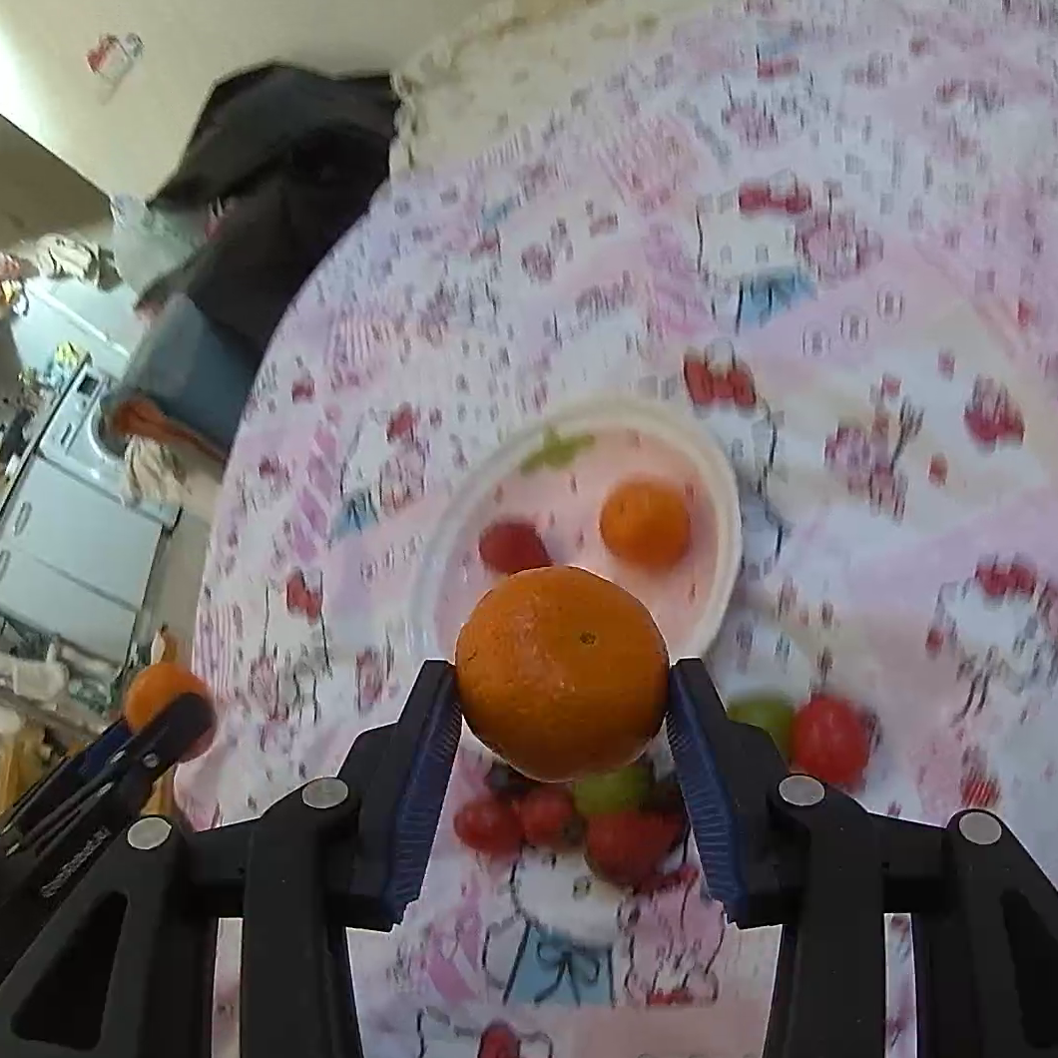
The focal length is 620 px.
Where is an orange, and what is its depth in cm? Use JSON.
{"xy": [563, 660], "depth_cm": 10.9}
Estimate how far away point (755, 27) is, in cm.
50.0
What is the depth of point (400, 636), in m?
0.375
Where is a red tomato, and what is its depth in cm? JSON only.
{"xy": [828, 741], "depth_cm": 19.0}
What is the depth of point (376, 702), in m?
0.363
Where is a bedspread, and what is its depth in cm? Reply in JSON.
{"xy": [1000, 255], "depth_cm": 22.1}
